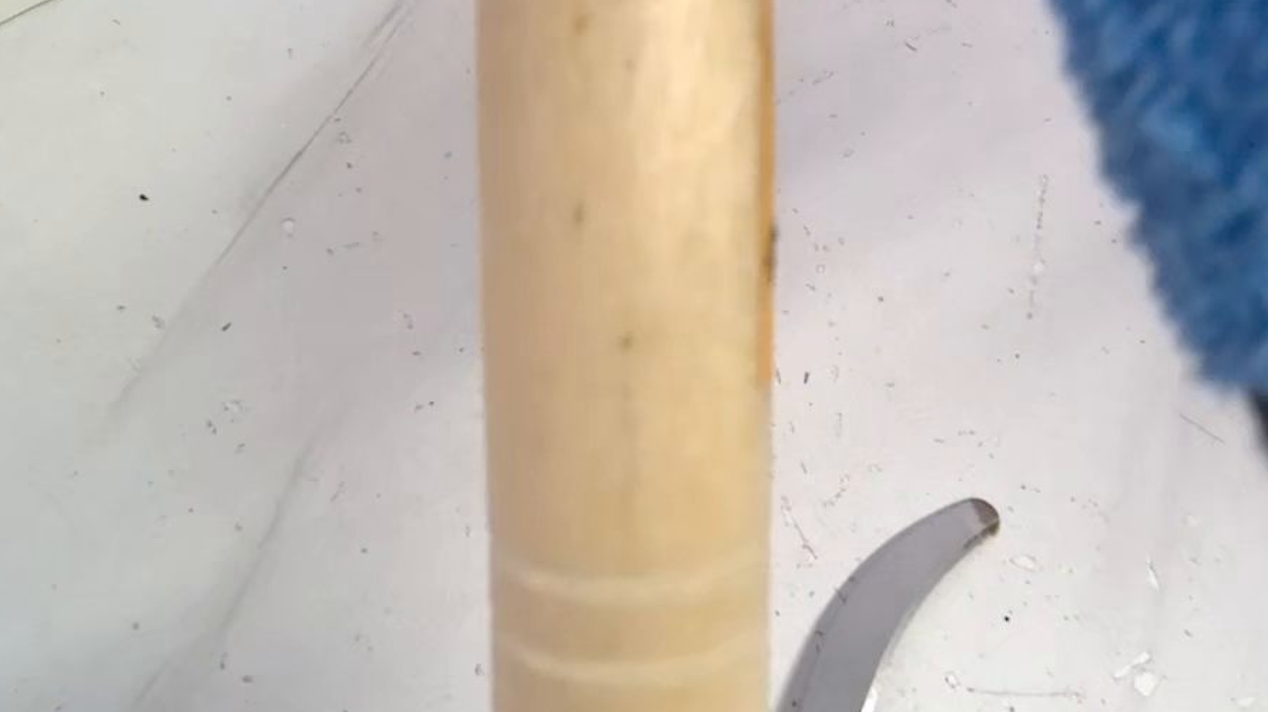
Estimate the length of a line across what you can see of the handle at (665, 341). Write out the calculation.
Actual span ~ 2.2 cm
Edge pixels: (483, 343), (772, 340)
Span in pixels = sqrt((772 - 483)**2 + (343 - 340)**2) = 289 px
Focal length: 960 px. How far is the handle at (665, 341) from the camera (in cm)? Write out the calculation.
Depth = focal length * actual span / span in pixels = 960 * 2.2 / 289 = 7.3 cm
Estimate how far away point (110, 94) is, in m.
0.29
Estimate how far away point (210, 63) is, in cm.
29.8
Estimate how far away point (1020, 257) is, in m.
0.29
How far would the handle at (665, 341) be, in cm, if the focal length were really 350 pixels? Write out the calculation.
Depth = focal length * actual span / span in pixels = 350 * 2.2 / 289 = 2.7 cm
